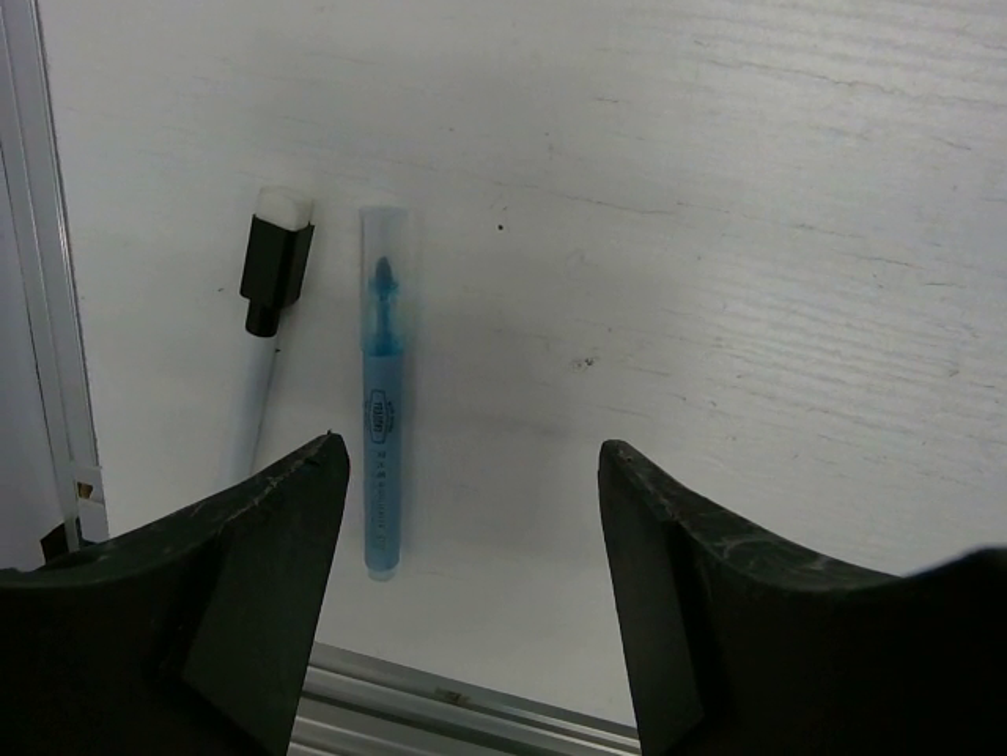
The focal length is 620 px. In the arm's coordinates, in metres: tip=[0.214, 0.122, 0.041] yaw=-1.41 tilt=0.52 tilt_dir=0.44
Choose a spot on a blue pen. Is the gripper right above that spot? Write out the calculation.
Blue pen: pixel (383, 334)
Spot straight below the gripper: (491, 401)
Gap right in the image: about -0.028 m
Gap up in the image: about 0.021 m
Image right, in the arm's axes = (cos(yaw), sin(yaw)) = (cos(-1.41), sin(-1.41)) = (0.160, -0.987)
Image up, in the arm's axes = (-sin(yaw), cos(yaw)) = (0.987, 0.160)
Move = gap right * image right + gap up * image up = -0.028 * (0.160, -0.987) + 0.021 * (0.987, 0.160) = (0.016, 0.031) m
Goal = tip + move = (0.214, 0.122) + (0.016, 0.031) = (0.230, 0.153) m
Length of the move = sqrt(0.016^2 + 0.031^2) = 0.035 m
Lined up (within 0.02 m)? 0.035 >= 0.02, so no
